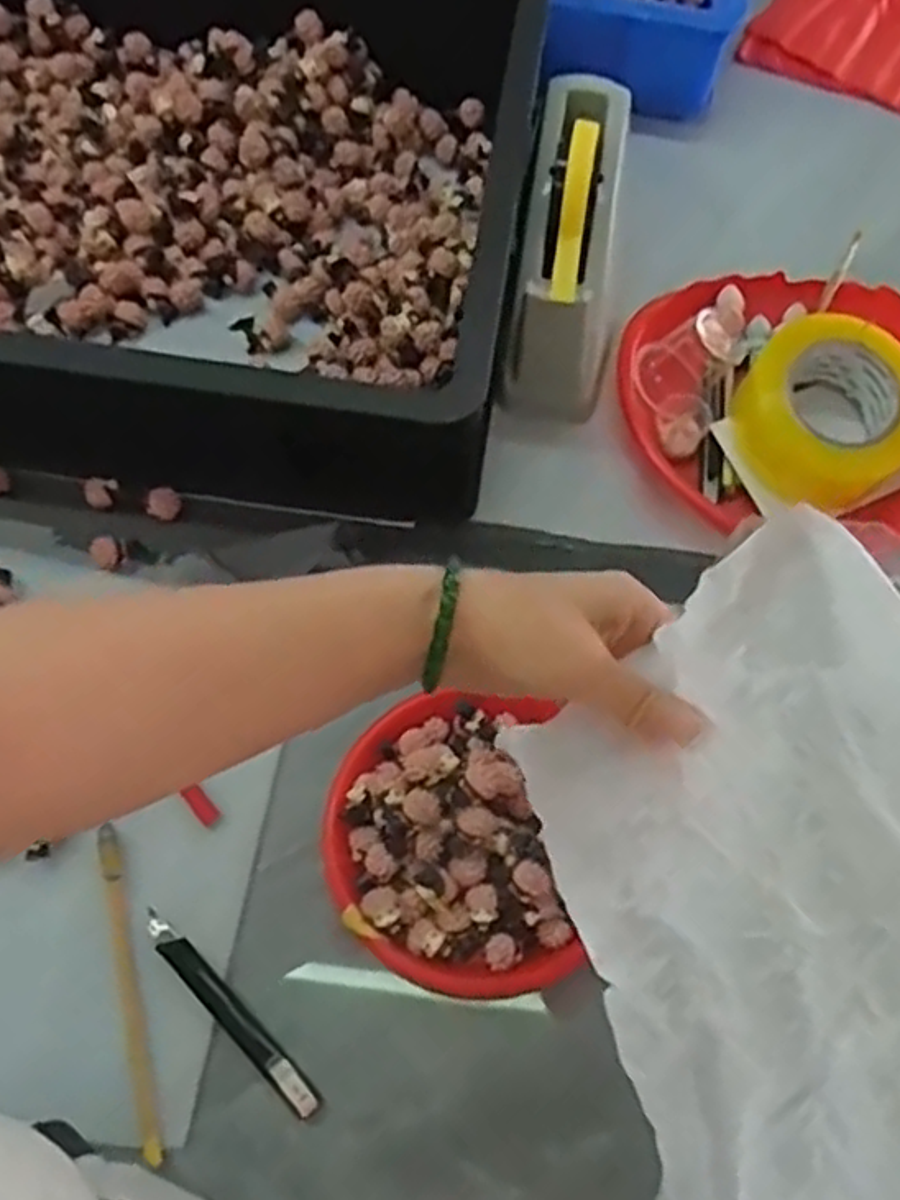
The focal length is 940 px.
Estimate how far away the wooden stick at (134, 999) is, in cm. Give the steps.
Endpoints: (106, 825), (154, 1168)
Physical size ≈ 18.8 cm
Size in the image = √((154 - 106)² + (1168 - 825)²) = 346 px
Distance = focal length × physical size / size in the image = 940 × 18.8 / 346 = 51.1 cm
